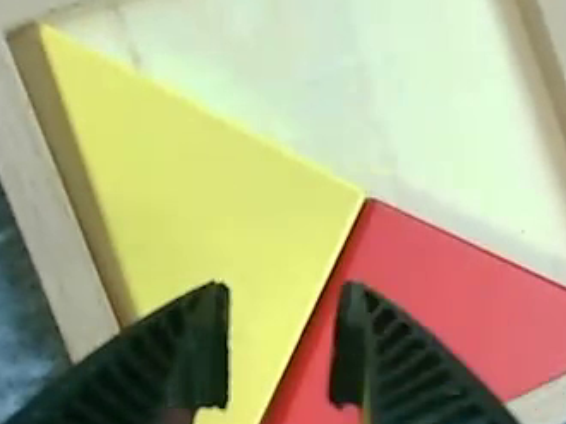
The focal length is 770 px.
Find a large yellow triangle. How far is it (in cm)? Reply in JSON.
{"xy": [186, 199], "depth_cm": 14.5}
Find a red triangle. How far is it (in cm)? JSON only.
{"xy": [522, 328], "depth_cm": 15.9}
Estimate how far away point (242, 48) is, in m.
0.156
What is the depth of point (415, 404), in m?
0.095
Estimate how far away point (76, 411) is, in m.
0.093
